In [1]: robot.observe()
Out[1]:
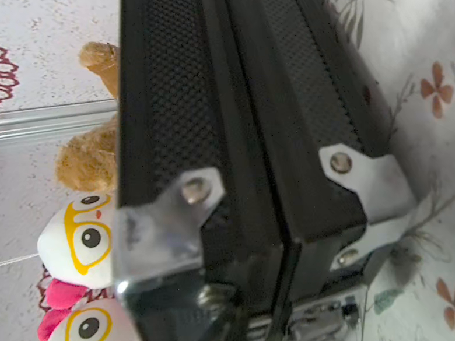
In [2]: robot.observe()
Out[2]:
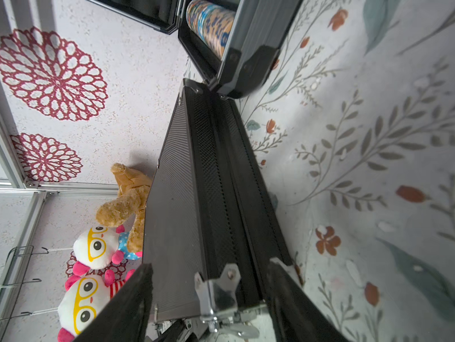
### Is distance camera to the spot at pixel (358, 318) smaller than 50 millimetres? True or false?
False

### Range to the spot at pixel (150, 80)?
The camera is 472 millimetres from the spot at pixel (150, 80).

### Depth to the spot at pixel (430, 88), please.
The camera is 91 millimetres from the spot at pixel (430, 88).

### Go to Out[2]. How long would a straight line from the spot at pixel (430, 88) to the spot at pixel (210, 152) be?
Roughly 128 millimetres.

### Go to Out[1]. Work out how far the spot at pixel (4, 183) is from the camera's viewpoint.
719 millimetres.

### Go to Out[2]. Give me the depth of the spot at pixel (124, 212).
Roughly 459 millimetres from the viewpoint.

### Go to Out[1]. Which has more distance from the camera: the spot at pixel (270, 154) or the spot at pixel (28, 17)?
The spot at pixel (28, 17).

